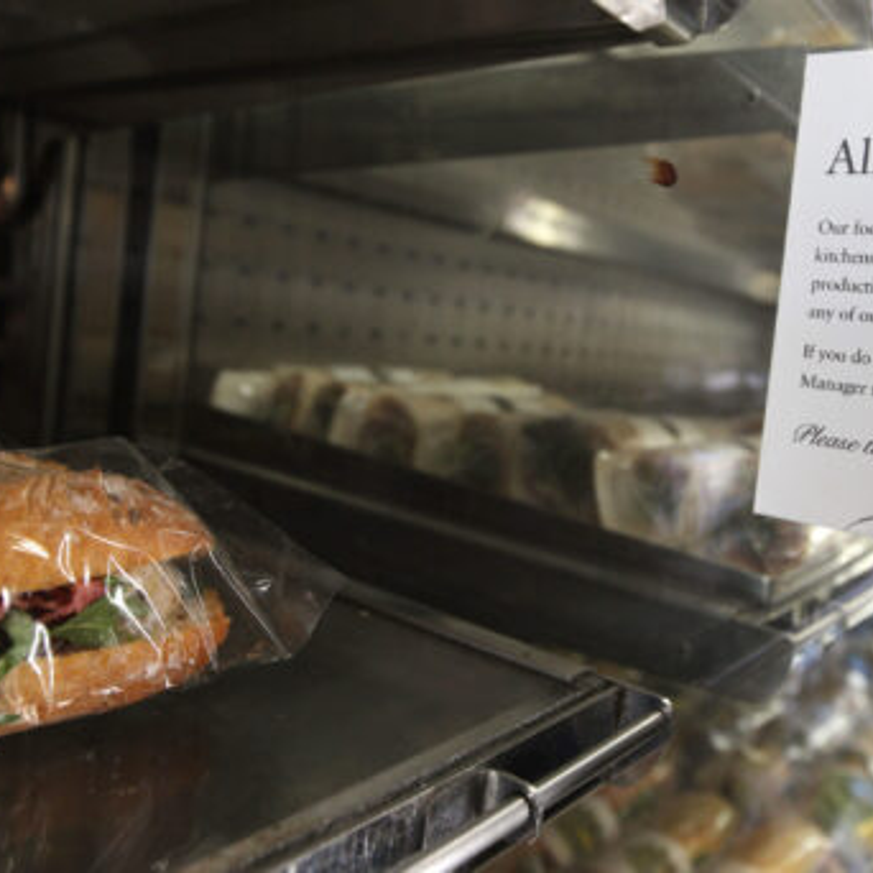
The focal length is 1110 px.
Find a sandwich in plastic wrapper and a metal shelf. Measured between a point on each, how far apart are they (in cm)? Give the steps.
Sandwich in plastic wrapper: pixel (698, 501), depth: about 55.4 cm
Metal shelf: pixel (552, 567), depth: about 56.5 cm
Offset in the image plane: about 8.0 cm
Depth offset = 56.5 - 55.4 = 1.1 cm
Straight-line distance = sqrt(offset in the image plane^2 + depth offset^2) = sqrt(8.0^2 + 1.1^2) = 8.1 cm
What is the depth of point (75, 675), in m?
0.398
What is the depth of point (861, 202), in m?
0.387
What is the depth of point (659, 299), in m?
0.809
